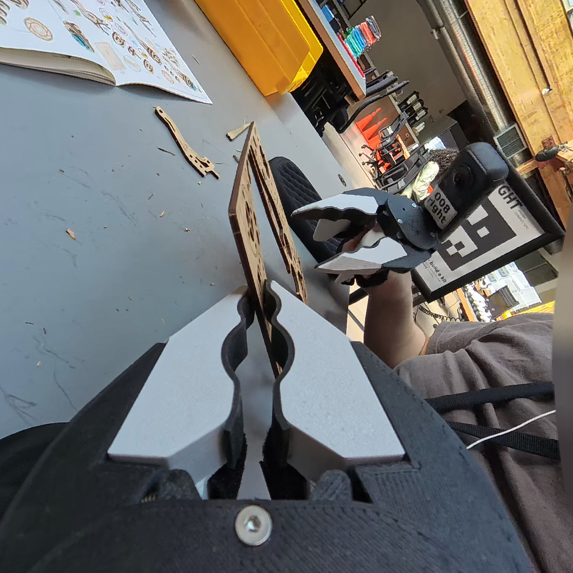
point-to-point distance the spot at (248, 565)–the spot at (212, 334) (millimetres) = 63
camera-to-spot at (391, 410) distance (millimetres) = 74
estimated depth of the spot at (320, 153) (millimetres) = 719
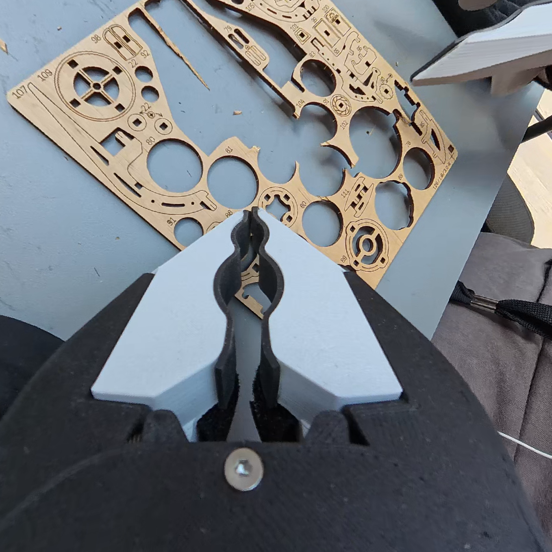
point-to-point distance the spot at (94, 342)–the spot at (188, 164) (millimetres) = 96
camera-to-spot at (399, 198) distance (millimetres) = 203
estimated depth of the spot at (94, 342) (millimetres) = 74
